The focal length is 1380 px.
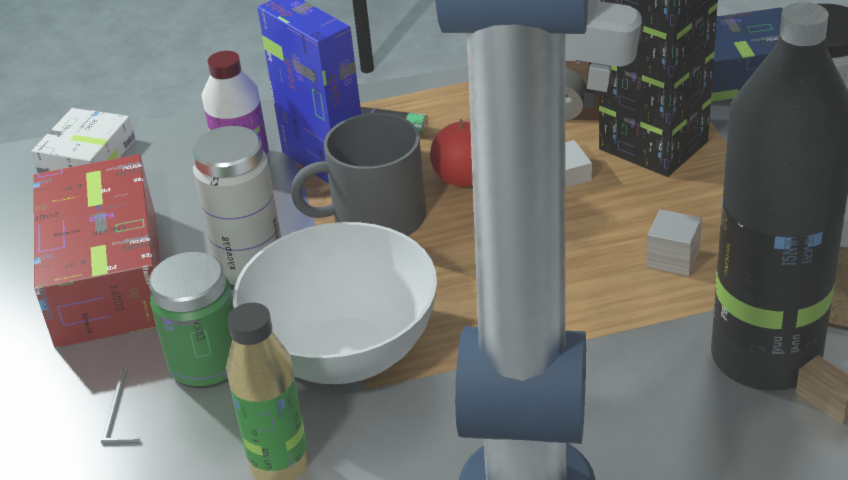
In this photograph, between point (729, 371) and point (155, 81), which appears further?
point (155, 81)

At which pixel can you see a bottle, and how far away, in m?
(265, 396), 0.982 m

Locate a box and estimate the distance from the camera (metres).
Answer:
[94,250], 1.167 metres

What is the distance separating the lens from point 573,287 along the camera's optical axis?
1.187m

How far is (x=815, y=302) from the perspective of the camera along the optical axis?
1025 mm

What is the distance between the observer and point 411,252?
3.767ft

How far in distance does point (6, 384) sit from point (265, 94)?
1.701m

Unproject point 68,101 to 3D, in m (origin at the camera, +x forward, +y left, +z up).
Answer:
(2.832, 0.731, 0.285)

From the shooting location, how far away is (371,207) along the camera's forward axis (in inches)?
48.30

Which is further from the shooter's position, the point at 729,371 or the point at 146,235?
the point at 146,235

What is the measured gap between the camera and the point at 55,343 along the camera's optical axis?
117.4 centimetres

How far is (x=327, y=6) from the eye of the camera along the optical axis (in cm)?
305.6

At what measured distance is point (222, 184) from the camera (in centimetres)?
114.3

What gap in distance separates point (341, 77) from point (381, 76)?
1575 mm

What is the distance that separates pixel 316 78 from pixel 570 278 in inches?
11.50

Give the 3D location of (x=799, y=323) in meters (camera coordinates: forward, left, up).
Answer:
(1.033, -0.282, -0.063)

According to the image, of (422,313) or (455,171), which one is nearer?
(422,313)

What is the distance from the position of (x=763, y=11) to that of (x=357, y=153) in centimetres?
46.2

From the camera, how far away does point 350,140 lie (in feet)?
4.176
